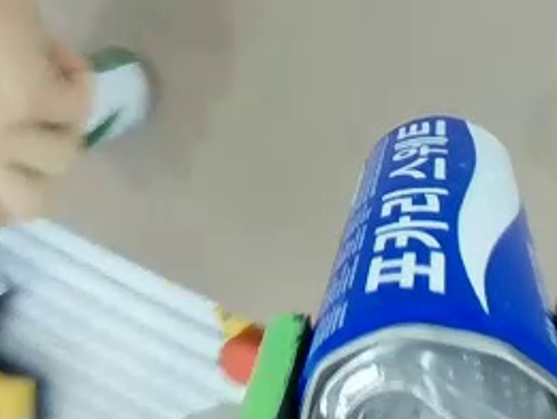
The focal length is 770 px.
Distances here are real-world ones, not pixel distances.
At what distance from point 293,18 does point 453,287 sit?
31.5 centimetres

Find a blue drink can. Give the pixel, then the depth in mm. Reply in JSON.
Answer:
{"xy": [432, 251], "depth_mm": 156}

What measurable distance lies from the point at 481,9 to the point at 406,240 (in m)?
0.27

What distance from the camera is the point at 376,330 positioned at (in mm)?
135

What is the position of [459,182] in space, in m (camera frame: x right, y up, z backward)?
(0.045, 0.006, -0.187)

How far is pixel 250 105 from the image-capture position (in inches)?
18.03

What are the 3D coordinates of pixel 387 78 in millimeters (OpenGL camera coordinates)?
(60, 73, -420)

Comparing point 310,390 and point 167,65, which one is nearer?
point 310,390

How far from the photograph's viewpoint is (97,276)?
2.317 ft

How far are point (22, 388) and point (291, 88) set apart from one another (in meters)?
0.48

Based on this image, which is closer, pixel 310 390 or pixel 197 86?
pixel 310 390

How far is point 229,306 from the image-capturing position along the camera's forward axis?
0.50 m

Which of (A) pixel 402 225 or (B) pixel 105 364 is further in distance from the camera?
(B) pixel 105 364

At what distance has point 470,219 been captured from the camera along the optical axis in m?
0.17

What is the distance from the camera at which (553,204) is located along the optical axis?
0.40 metres

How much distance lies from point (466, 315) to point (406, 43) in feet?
0.98

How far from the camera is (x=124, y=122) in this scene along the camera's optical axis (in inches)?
18.79

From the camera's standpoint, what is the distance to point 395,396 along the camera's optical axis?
13.6cm
